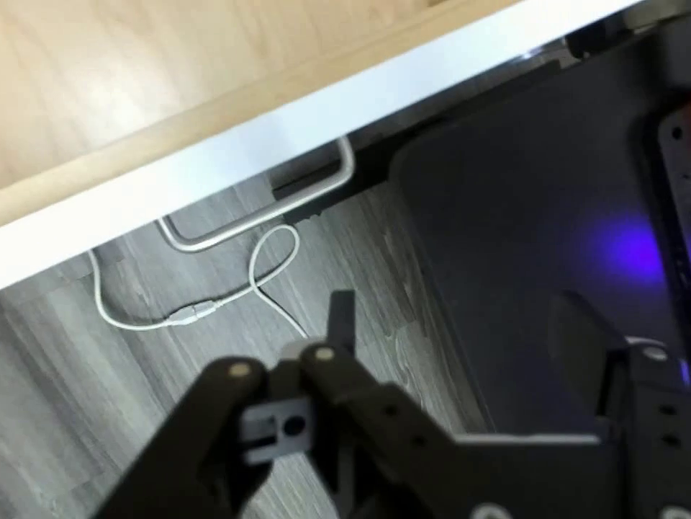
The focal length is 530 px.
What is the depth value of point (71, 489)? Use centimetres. 97.9 cm
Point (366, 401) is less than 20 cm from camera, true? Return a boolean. true
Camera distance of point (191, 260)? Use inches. 37.4 in
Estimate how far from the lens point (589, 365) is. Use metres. 0.137 m
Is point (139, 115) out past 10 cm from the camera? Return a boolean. true
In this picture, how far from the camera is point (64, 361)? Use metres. 0.926 m
